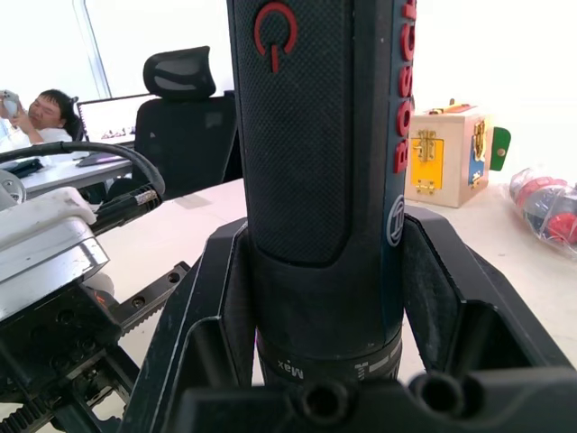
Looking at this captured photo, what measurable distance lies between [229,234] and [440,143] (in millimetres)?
510

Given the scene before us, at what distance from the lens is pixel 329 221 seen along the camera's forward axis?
0.230 feet

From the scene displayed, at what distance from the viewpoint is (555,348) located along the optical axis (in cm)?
6.0

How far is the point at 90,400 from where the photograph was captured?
13.5 centimetres

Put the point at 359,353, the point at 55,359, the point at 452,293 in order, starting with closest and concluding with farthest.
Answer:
the point at 452,293 < the point at 359,353 < the point at 55,359

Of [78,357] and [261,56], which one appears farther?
[78,357]

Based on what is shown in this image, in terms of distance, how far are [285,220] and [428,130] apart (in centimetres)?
51.7

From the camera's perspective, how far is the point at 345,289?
0.249 ft

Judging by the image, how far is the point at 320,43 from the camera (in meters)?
0.060

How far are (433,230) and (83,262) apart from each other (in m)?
0.099

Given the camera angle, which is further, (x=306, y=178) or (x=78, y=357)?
(x=78, y=357)

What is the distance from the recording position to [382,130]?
6.6cm

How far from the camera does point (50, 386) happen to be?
0.119 m

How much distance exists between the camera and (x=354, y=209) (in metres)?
0.069

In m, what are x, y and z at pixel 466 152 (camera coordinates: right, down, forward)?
(0.260, -0.093, 0.510)

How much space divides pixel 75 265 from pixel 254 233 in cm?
6.2

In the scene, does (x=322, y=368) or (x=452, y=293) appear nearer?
(x=452, y=293)

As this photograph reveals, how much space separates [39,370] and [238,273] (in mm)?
87

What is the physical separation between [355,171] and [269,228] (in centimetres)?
2.2

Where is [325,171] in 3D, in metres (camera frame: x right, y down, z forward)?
(0.007, -0.008, 0.067)

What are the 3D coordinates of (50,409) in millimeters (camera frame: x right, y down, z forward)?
(-85, 69, 126)

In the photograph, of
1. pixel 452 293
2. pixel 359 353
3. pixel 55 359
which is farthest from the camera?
pixel 55 359

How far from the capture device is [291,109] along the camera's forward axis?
0.214 feet
